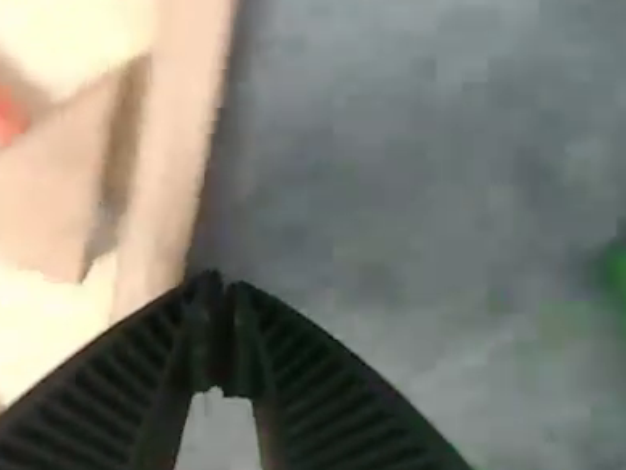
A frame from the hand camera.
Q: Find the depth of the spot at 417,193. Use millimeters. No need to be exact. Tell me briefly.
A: Depth: 119 millimetres.
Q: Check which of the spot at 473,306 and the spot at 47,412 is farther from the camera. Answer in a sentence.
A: I'd go with the spot at 473,306.
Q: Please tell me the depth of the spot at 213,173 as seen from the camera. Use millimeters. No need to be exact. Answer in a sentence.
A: That's 115 millimetres.
